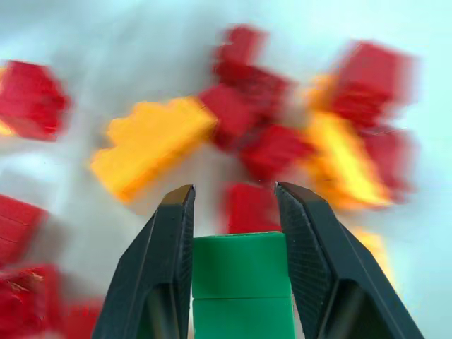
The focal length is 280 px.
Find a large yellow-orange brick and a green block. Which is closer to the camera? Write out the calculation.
Large yellow-orange brick: pixel (152, 138), depth ≈ 14.0 cm
Green block: pixel (236, 266), depth ≈ 8.6 cm
Compare the depths: 8.6 < 14.0
Closer to the camera: green block
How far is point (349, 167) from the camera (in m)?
0.148
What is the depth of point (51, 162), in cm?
15.5
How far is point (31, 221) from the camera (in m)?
0.131
